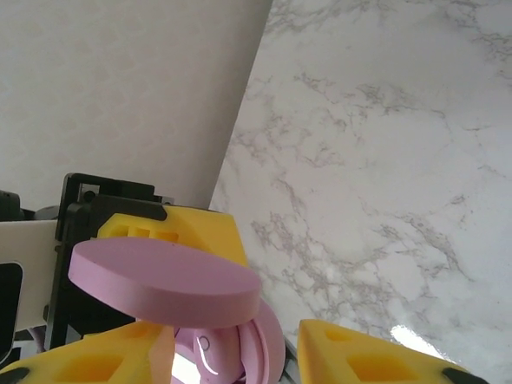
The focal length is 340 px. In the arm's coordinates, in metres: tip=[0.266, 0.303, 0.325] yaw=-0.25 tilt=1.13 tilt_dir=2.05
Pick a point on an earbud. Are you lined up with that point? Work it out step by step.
Earbud: pixel (215, 346)
Where the gripper would land, going straight down: (255, 330)
Gap right in the image ≈ -0.011 m
Gap up in the image ≈ -0.005 m
Image right, in the arm's axes = (cos(yaw), sin(yaw)) = (cos(-0.25), sin(-0.25)) = (0.969, -0.247)
Image up, in the arm's axes = (-sin(yaw), cos(yaw)) = (0.247, 0.969)
Move = gap right × image right + gap up × image up = -0.011 × (0.969, -0.247) + (-0.005) × (0.247, 0.969) = (-0.012, -0.002) m
New position = tip + move = (0.266, 0.303) + (-0.012, -0.002) = (0.254, 0.301) m
Length of the move = √((-0.012)² + (-0.002)²) = 0.012 m
Lined up (within 0.02 m)? 0.012 < 0.02, so yes
